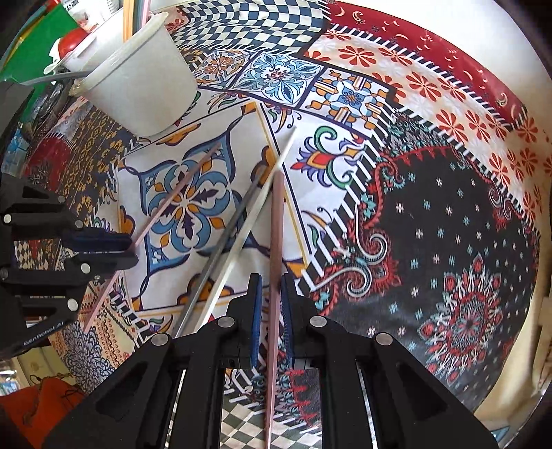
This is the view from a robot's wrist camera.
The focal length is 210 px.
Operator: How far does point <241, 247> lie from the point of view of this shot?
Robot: Approximately 13.3 centimetres.
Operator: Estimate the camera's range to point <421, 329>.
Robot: Approximately 10.6 centimetres.
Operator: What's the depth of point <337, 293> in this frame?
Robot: Approximately 12.0 centimetres.
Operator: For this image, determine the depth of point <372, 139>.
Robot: Approximately 13.2 centimetres.
